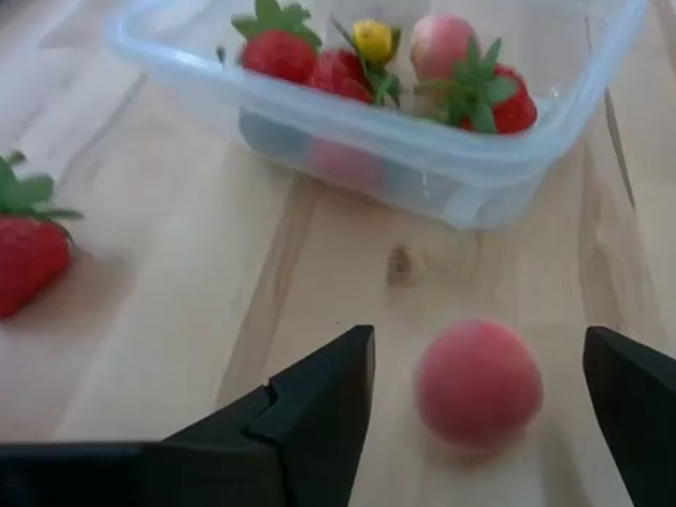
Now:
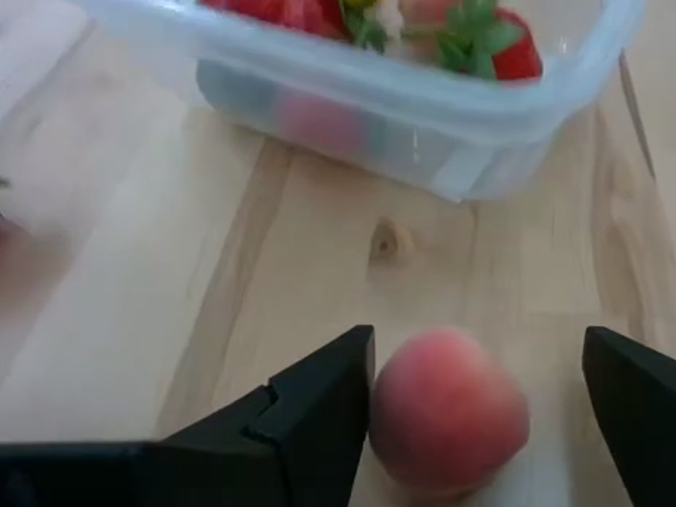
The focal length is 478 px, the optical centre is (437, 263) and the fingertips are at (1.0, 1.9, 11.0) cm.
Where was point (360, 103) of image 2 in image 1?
[375, 150]
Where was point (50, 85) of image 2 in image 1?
[110, 131]
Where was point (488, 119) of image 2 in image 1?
[486, 165]
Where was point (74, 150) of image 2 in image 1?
[132, 186]
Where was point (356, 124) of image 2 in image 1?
[373, 166]
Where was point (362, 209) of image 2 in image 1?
[380, 236]
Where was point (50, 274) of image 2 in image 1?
[117, 292]
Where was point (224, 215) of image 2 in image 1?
[262, 238]
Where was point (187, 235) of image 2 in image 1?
[230, 259]
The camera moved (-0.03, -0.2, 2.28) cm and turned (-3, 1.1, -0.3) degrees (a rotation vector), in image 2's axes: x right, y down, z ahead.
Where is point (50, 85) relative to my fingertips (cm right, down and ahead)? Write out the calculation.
Match in image 1: (110, 131)
Lens distortion: small
Without the rotation = (110, 131) rotated by (3, -1.1, 0.3) degrees = (92, 100)
Shift in x = 92 − 50 = 42 px
Pixels from centre = 92 − 437 = -345 px
Depth = (focal length × move right − pixels from centre × move ahead) ÷ shift = (478 × (-0.03) − (-345) × 2.28) ÷ 42 = (-14.34 − (-786.6)) ÷ 42 = 772.26 ÷ 42 = 18.4 cm
Right of the camera ≈ -15.1 cm
Down from the camera ≈ -6.9 cm
Offset = (right, down, depth) − fingertips = (-15.1, -6.9, 18.4) − (1.0, 1.9, 11.0) = (-16.1, -8.8, 7.4) cm
Between the fingers? no
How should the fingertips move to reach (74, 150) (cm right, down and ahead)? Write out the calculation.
Match in image 1: (132, 186)
Lens distortion: small
Without the rotation = (132, 186) rotated by (3, -1.1, 0.3) degrees = (116, 157)
Shift in x = 116 − 74 = 42 px
Pixels from centre = 116 − 437 = -321 px
Depth = (focal length × move right − pixels from centre × move ahead) ÷ shift = (478 × (-0.03) − (-321) × 2.28) ÷ 42 = (-14.34 − (-731.88)) ÷ 42 = 717.54 ÷ 42 = 17.1 cm
Right of the camera ≈ -13.2 cm
Down from the camera ≈ -4.1 cm
Offset = (right, down, depth) − fingertips = (-13.2, -4.1, 17.1) − (1.0, 1.9, 11.0) = (-14.2, -6.0, 6.1) cm
Between the fingers? no
